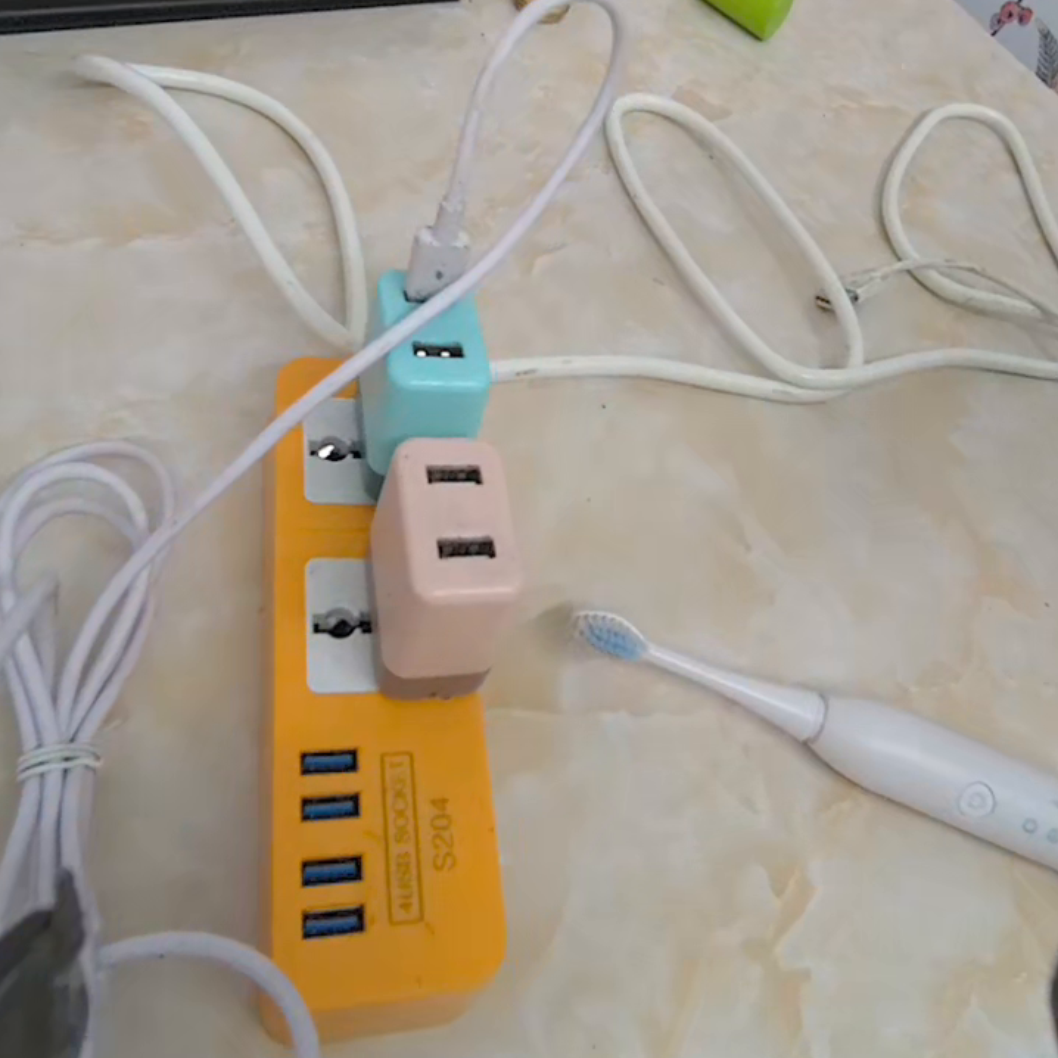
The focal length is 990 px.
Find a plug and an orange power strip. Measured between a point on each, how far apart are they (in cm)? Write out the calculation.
Plug: pixel (447, 554), depth: about 21.5 cm
Orange power strip: pixel (388, 934), depth: about 20.2 cm
Offset across the image: about 7.2 cm
Depth offset = 21.5 - 20.2 = 1.3 cm
Distance = sqrt(offset across the image^2 + depth offset^2) = sqrt(7.2^2 + 1.3^2) = 7.3 cm
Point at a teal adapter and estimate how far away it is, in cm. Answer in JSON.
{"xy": [428, 388], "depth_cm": 23.3}
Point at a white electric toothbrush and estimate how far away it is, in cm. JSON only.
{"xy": [1017, 806], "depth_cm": 27.9}
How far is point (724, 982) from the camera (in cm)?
24.7
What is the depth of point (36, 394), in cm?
28.7
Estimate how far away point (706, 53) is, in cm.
52.5
